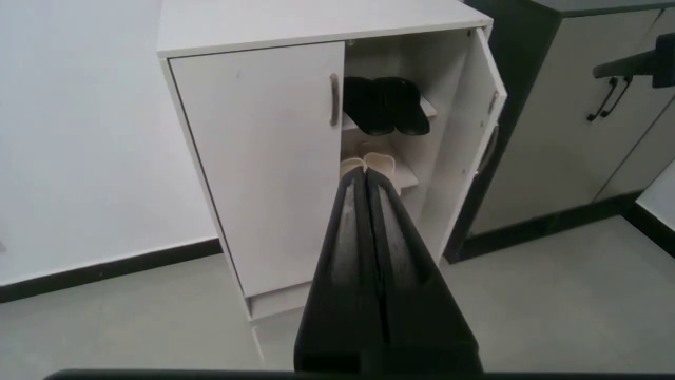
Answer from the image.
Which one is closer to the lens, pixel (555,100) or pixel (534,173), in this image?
pixel (555,100)
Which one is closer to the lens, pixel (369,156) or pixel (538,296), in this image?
pixel (369,156)
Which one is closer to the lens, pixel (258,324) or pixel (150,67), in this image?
pixel (150,67)
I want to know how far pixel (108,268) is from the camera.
957 mm
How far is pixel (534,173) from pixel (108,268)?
1156 mm
